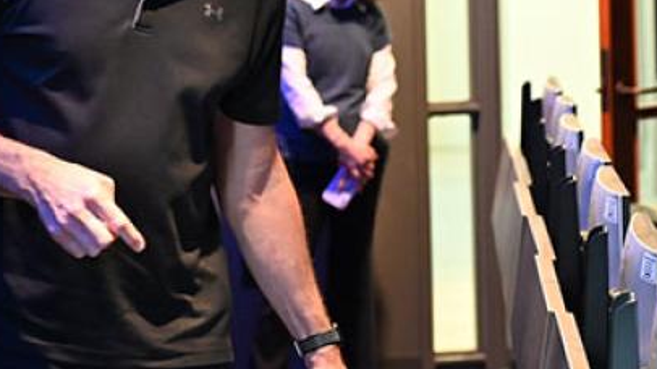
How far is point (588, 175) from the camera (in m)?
4.523
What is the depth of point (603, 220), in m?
3.758
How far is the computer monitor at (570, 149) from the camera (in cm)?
518.0
